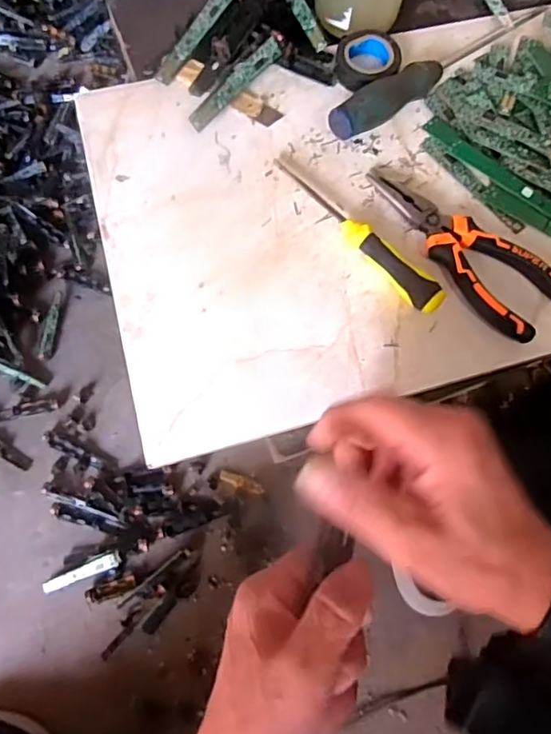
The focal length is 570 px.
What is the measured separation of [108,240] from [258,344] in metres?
0.13

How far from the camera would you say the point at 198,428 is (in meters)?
0.36

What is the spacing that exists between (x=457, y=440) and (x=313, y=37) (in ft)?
1.12

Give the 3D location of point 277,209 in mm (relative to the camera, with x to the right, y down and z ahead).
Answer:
(2, -116, 401)

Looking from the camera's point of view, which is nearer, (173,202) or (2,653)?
(173,202)

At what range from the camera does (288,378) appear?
37.1 cm

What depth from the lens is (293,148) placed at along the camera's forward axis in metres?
0.42

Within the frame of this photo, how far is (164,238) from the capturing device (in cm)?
38.9

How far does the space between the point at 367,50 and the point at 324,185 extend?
0.13 metres

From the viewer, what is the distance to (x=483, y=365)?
0.38m

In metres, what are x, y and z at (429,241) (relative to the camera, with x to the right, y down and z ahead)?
(0.107, -0.090, 0.391)

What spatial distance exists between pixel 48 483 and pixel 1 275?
291 mm

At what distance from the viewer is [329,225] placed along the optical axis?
0.40 metres

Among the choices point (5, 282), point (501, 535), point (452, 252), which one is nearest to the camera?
point (501, 535)

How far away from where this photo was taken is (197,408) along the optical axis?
1.171 feet

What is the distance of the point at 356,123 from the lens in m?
0.40

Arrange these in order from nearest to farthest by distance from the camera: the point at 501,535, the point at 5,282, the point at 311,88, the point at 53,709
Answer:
1. the point at 501,535
2. the point at 311,88
3. the point at 53,709
4. the point at 5,282

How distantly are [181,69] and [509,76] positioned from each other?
0.26 metres

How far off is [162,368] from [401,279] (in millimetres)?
167

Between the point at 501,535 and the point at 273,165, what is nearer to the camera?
the point at 501,535

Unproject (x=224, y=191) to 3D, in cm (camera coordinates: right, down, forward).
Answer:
(-3.7, -12.9, 40.1)

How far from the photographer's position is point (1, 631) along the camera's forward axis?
722 mm

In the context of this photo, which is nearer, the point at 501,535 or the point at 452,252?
the point at 501,535
